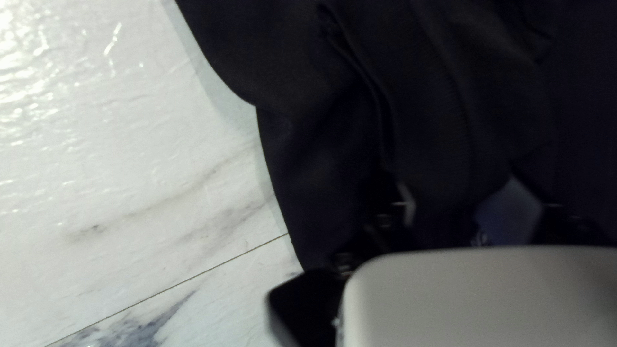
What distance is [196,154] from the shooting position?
14.1 cm

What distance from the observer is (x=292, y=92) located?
0.410 feet

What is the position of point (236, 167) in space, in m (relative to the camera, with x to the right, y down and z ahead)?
(-0.027, -0.004, 0.147)

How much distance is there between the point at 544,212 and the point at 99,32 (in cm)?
17.7

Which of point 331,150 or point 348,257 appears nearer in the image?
point 348,257

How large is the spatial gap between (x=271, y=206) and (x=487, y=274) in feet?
0.326

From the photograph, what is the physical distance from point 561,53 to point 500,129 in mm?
71

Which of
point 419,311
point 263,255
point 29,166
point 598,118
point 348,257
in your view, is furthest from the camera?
point 598,118

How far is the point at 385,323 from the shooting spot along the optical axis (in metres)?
0.066

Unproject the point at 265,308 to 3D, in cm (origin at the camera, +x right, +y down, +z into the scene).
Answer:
(-0.9, 3.7, 9.3)

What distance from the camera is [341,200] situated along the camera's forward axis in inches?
5.27

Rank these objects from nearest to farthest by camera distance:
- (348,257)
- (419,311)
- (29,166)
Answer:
(419,311), (348,257), (29,166)

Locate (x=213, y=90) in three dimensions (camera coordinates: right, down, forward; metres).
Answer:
(-0.034, -0.034, 0.136)

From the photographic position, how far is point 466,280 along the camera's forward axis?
73 millimetres

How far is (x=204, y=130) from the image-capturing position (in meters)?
0.139

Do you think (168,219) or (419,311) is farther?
(168,219)

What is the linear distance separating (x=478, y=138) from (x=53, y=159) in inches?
6.34

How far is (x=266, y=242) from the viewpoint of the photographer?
162mm

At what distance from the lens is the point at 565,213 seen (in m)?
0.121

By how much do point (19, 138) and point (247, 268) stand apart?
10.4 centimetres

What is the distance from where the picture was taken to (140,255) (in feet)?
0.480

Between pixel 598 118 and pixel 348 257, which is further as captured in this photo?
pixel 598 118

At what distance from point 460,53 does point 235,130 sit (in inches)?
3.68
